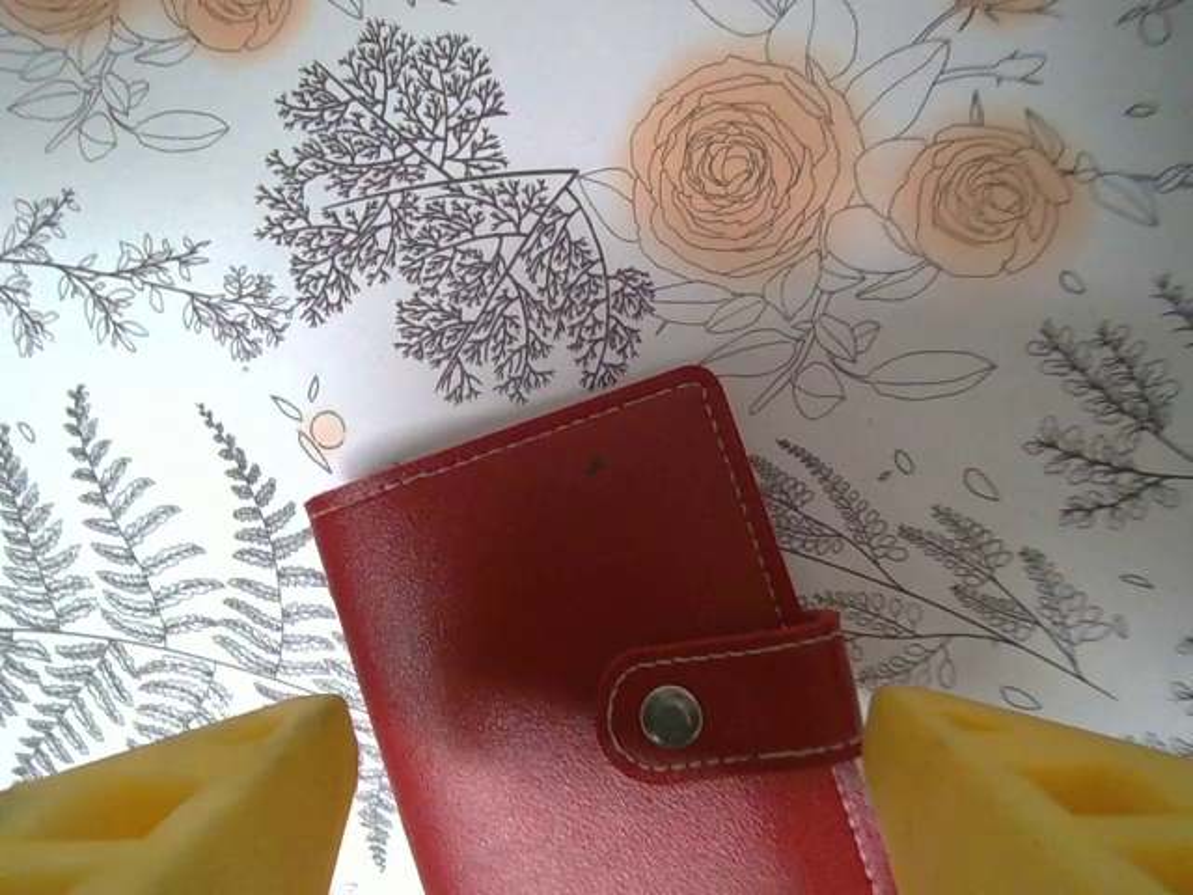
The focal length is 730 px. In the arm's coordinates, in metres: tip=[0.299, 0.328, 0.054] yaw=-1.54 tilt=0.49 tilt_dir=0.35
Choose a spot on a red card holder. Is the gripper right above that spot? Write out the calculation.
Red card holder: at (610, 700)
Where the gripper would land: (627, 687)
Offset right in the picture ≈ -0.002 m
Offset up in the picture ≈ -0.003 m
Picture right, in the arm's axes = (cos(yaw), sin(yaw)) = (cos(-1.54), sin(-1.54)) = (0.031, -1.000)
Picture up, in the arm's axes = (-sin(yaw), cos(yaw)) = (1.000, 0.031)
Move = offset right · picture right + offset up · picture up = -0.002 · (0.031, -1.000) + (-0.003) · (1.000, 0.031) = (-0.003, 0.002) m
Target = tip + move = (0.299, 0.328) + (-0.003, 0.002) = (0.296, 0.330) m
Distance to move = √((-0.003)² + 0.002²) = 0.004 m
Lined up (within 0.02 m)? 0.004 < 0.02, so yes
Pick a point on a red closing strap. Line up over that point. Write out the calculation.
Red closing strap: at (776, 698)
Where the gripper would land: (627, 687)
Offset right in the picture ≈ 0.022 m
Offset up in the picture ≈ -0.002 m
Picture right, in the arm's axes = (cos(yaw), sin(yaw)) = (cos(-1.54), sin(-1.54)) = (0.031, -1.000)
Picture up, in the arm's axes = (-sin(yaw), cos(yaw)) = (1.000, 0.031)
Move = offset right · picture right + offset up · picture up = 0.022 · (0.031, -1.000) + (-0.002) · (1.000, 0.031) = (-0.001, -0.022) m
Target = tip + move = (0.299, 0.328) + (-0.001, -0.022) = (0.298, 0.306) m
Distance to move = √((-0.001)² + (-0.022)²) = 0.022 m
Already lined up (within 0.02 m)? 0.022 ≥ 0.02, so no
